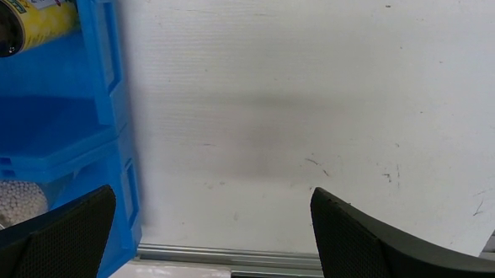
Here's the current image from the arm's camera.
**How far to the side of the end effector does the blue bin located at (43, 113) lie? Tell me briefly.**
Around 16.3 cm to the left.

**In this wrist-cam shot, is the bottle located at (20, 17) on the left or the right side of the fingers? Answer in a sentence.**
That's left.

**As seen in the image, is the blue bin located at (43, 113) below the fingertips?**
Nope.

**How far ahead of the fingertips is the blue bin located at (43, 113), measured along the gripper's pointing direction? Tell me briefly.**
About 13.9 cm.

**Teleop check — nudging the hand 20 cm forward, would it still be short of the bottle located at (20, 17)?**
Nope.

